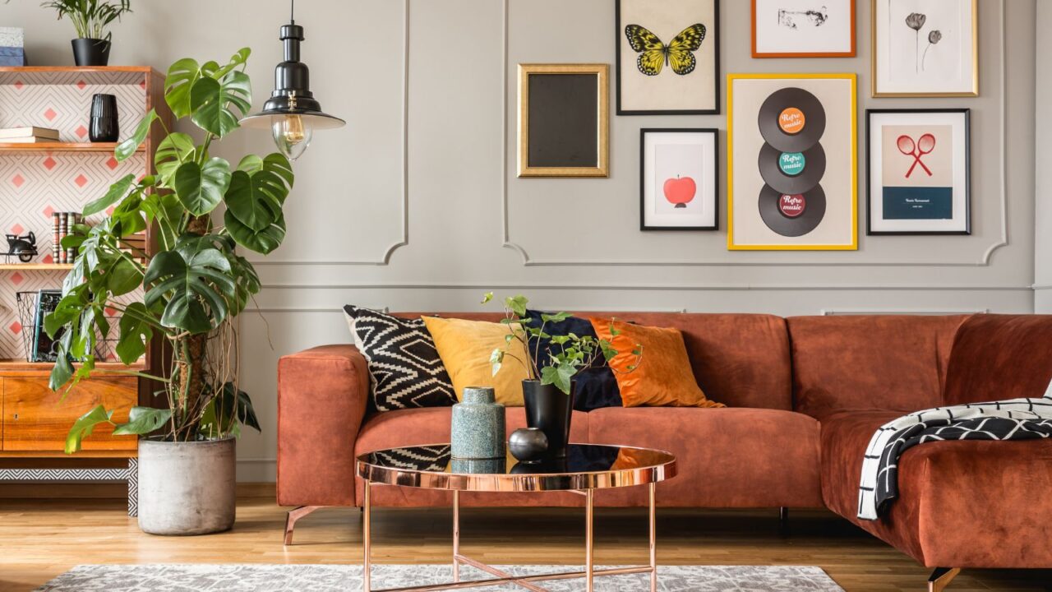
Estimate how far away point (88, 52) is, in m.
3.900
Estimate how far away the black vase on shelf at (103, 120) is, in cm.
386.5
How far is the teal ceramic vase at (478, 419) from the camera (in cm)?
211.1
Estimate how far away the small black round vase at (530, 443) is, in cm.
204.1
